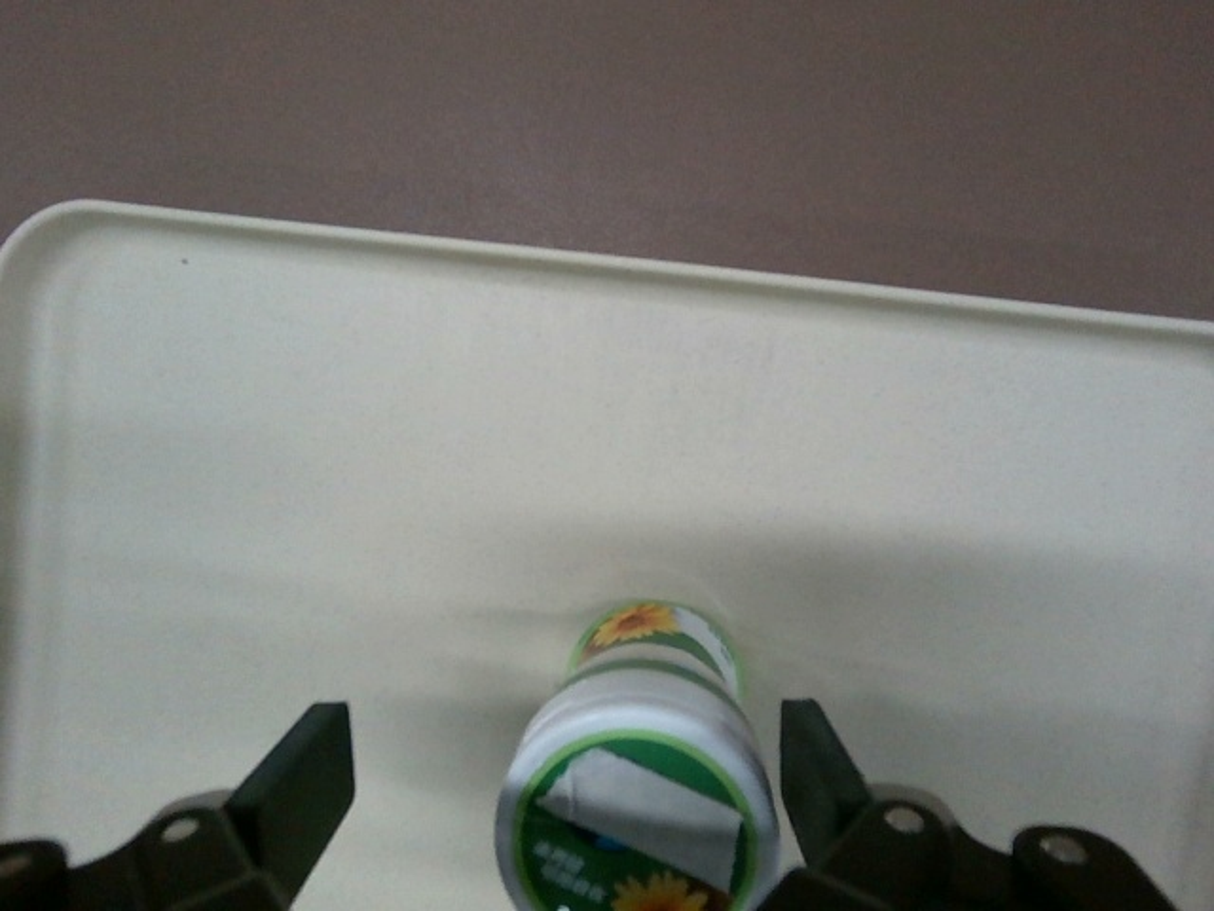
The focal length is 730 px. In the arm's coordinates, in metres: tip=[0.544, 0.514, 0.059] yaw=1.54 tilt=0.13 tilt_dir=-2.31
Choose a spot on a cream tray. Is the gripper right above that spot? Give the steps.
Cream tray: at (285, 380)
Going straight down, the gripper lands at: (569, 707)
Offset right in the image ≈ -0.099 m
Offset up in the image ≈ 0.076 m
Image right, in the arm's axes = (cos(yaw), sin(yaw)) = (cos(1.54), sin(1.54)) = (0.031, 1.000)
Image up, in the arm's axes = (-sin(yaw), cos(yaw)) = (-1.000, 0.031)
Move = offset right × image right + offset up × image up = -0.099 × (0.031, 1.000) + 0.076 × (-1.000, 0.031) = (-0.079, -0.097) m
Target = tip + move = (0.544, 0.514) + (-0.079, -0.097) = (0.465, 0.417) m
Length of the move = √((-0.079)² + (-0.097)²) = 0.125 m
Lined up (within 0.02 m)? 0.125 ≥ 0.02, so no
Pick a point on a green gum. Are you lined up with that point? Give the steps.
Green gum: at (636, 807)
Going straight down, the gripper lands at: (569, 707)
Offset right in the image ≈ 0.015 m
Offset up in the image ≈ -0.011 m
Image right, in the arm's axes = (cos(yaw), sin(yaw)) = (cos(1.54), sin(1.54)) = (0.031, 1.000)
Image up, in the arm's axes = (-sin(yaw), cos(yaw)) = (-1.000, 0.031)
Move = offset right × image right + offset up × image up = 0.015 × (0.031, 1.000) + (-0.011) × (-1.000, 0.031) = (0.011, 0.015) m
Target = tip + move = (0.544, 0.514) + (0.011, 0.015) = (0.555, 0.529) m
Length of the move = √(0.011² + 0.015²) = 0.019 m
Lined up (within 0.02 m)? 0.019 < 0.02, so yes
